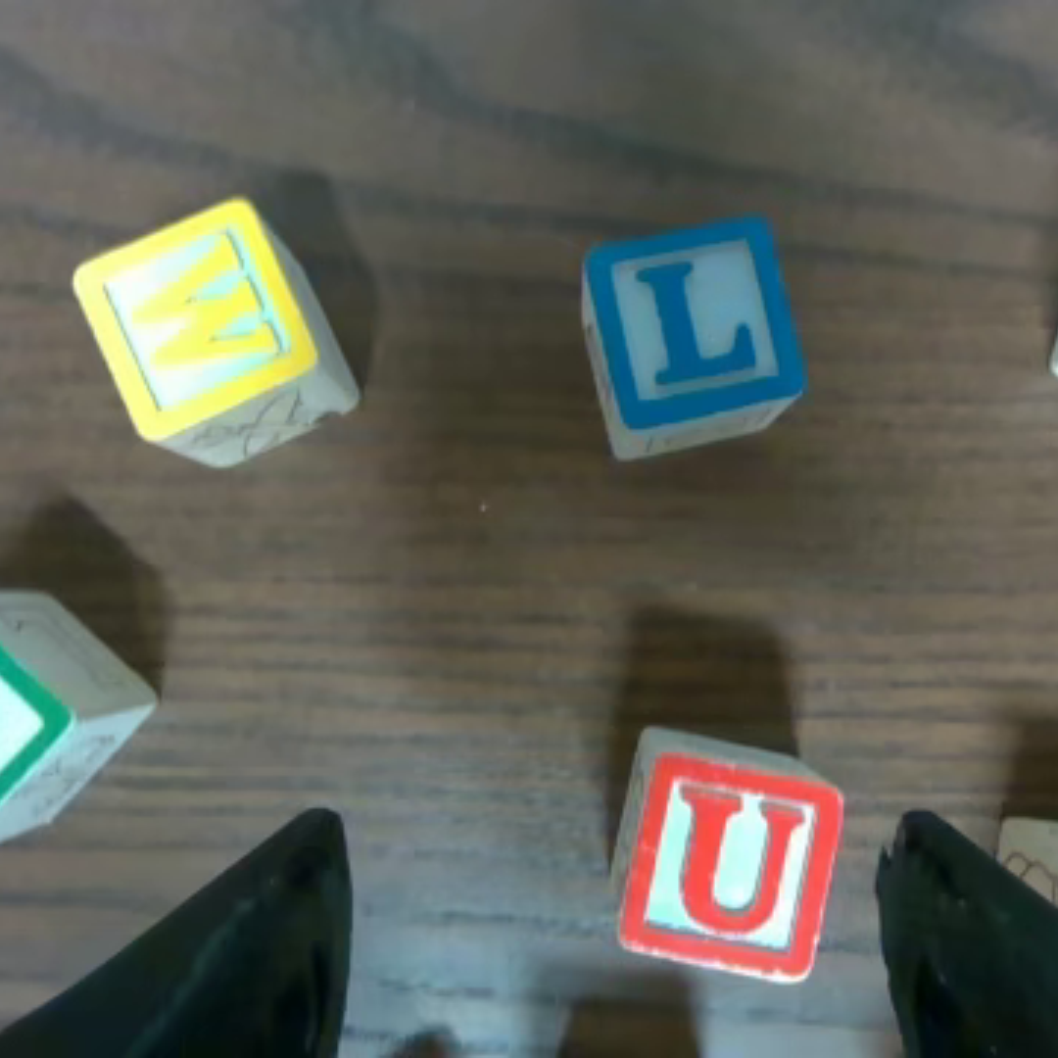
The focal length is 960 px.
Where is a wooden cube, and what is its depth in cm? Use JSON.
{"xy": [692, 336], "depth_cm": 15.0}
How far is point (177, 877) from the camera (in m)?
0.168
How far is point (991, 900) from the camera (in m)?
0.072
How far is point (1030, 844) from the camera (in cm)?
16.4
